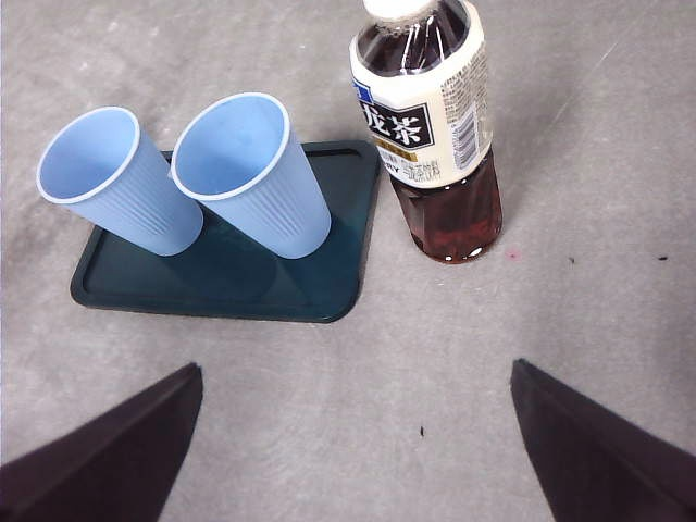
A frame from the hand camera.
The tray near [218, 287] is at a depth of 39 cm.
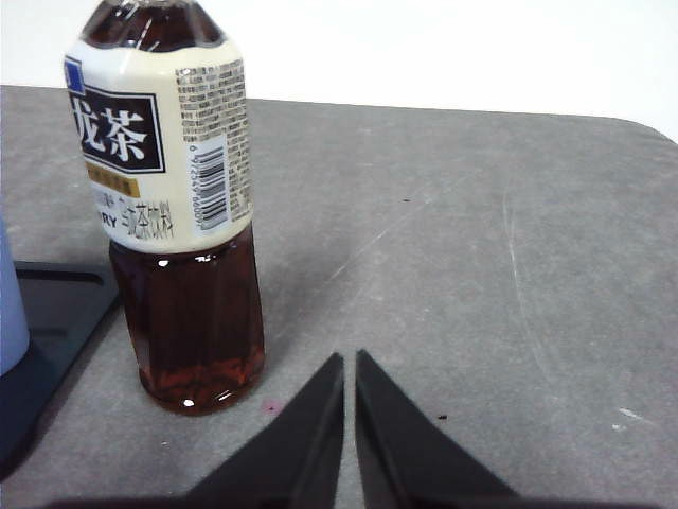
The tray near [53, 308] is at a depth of 29 cm.
